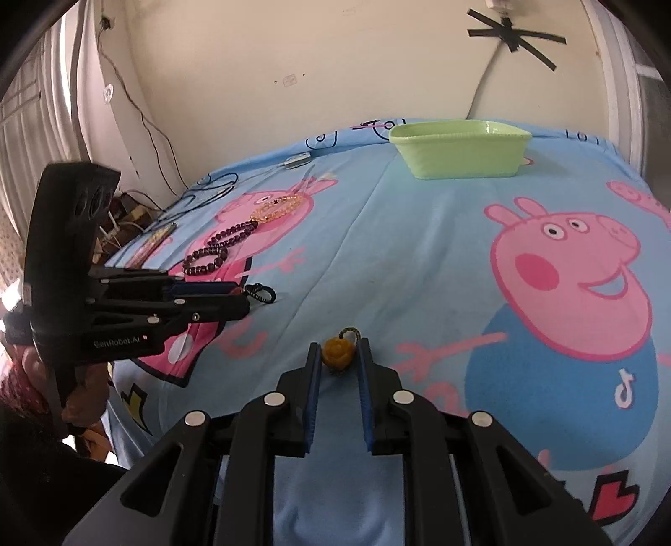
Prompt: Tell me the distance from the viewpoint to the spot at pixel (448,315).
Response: 12.8 cm

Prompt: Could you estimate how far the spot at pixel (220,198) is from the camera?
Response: 48.8 cm

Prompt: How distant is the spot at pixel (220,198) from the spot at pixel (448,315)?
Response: 51.7 cm

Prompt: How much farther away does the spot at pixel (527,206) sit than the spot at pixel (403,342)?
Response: 5.0 cm

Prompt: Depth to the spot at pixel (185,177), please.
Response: 74.8 cm

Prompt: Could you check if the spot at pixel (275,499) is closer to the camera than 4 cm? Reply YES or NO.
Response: NO

